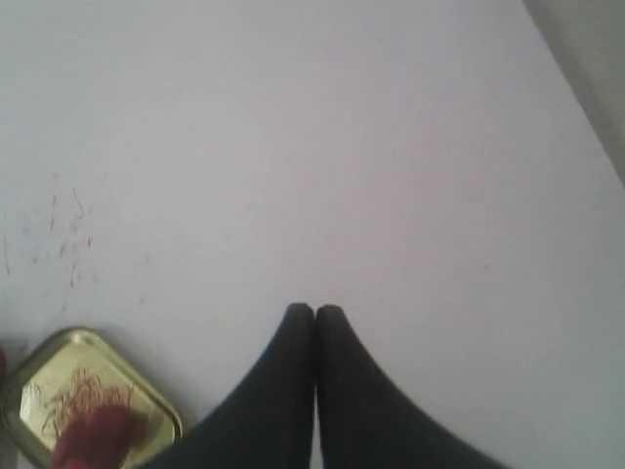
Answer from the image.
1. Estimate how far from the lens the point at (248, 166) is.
The camera is 42.1 centimetres from the point at (248, 166).
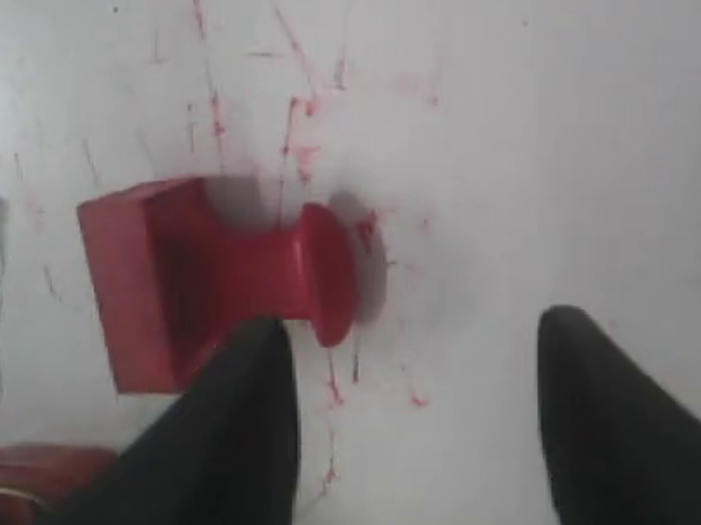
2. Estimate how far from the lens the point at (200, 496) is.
The camera is 7.9 centimetres from the point at (200, 496).
